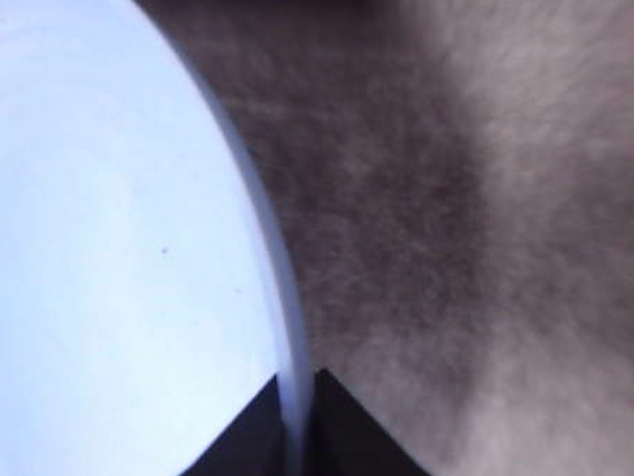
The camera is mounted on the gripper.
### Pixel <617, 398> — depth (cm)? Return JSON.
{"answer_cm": 12.6}

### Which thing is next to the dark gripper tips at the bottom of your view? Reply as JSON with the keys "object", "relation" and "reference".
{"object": "white plate", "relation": "next to", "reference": "dark gripper tips"}

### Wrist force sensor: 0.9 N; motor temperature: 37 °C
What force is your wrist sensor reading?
My wrist force sensor is reading 0.9 N.

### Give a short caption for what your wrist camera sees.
Close-up of a plate's edge

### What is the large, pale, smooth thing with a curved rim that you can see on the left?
A plate, seen close up

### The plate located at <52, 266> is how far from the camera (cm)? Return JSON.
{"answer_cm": 17.3}

